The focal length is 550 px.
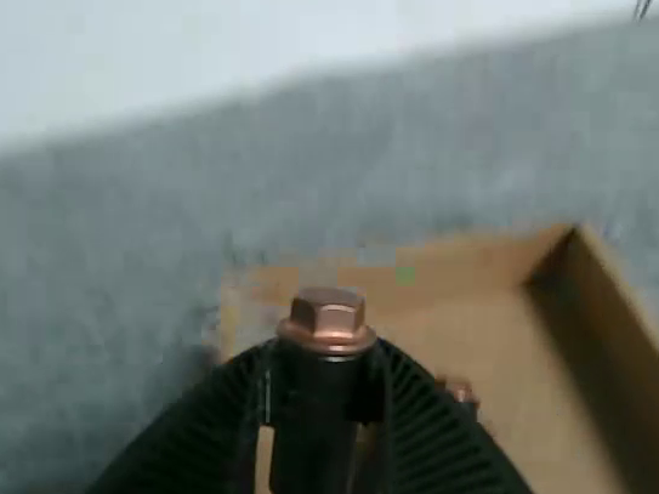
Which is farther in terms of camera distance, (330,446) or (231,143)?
(231,143)

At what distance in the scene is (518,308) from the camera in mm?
252

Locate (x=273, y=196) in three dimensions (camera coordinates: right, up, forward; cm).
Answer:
(-3.3, 3.0, 32.5)

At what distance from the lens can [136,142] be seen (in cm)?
37.3

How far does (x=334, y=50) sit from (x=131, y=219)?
18.1 centimetres

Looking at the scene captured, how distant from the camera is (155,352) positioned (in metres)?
0.26

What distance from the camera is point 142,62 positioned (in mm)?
353

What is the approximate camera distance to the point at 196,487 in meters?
0.08

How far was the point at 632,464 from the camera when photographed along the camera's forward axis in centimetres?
20.1

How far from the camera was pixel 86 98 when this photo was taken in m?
0.36

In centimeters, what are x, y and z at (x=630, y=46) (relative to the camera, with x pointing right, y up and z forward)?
(22.7, 15.1, 40.6)

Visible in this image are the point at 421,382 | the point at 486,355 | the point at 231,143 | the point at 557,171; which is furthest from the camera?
the point at 231,143

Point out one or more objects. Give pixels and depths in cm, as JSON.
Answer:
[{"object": "cardboard box", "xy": [521, 356], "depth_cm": 23.6}]

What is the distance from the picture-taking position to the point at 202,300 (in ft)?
0.90

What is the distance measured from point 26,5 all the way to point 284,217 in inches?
7.32

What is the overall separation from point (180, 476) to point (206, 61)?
0.33 m

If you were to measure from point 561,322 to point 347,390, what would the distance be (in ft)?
0.54

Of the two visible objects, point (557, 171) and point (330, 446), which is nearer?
point (330, 446)
